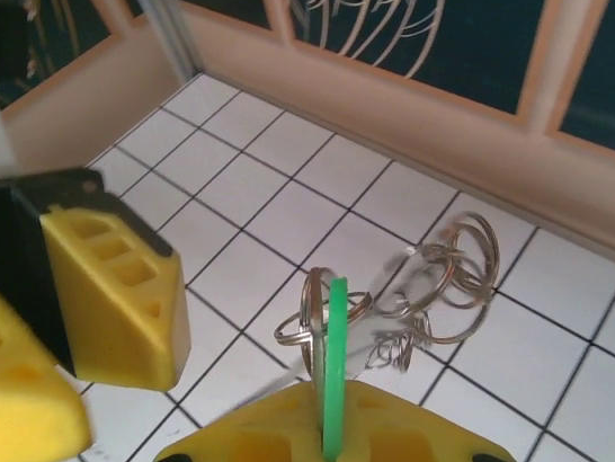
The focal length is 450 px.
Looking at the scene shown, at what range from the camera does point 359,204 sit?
57.0cm

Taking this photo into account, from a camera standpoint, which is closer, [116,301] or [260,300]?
[116,301]

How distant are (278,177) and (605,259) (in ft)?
1.333

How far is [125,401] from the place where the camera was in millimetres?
479

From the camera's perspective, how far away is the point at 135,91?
2.545ft

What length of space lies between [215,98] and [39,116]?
0.263 meters

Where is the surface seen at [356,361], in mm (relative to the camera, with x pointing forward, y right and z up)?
(453, 51, -134)

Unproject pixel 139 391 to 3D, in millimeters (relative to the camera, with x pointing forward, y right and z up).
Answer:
(483, -183, -175)

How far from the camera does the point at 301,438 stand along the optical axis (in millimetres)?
67

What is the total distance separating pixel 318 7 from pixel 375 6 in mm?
87

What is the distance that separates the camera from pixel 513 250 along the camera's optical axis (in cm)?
49.3

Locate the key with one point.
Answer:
(335, 351)

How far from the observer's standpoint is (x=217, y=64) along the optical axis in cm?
77.8

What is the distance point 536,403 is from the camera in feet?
1.320

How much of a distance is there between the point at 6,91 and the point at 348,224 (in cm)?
51.5

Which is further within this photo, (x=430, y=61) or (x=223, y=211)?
(x=223, y=211)

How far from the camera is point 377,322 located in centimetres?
46.9
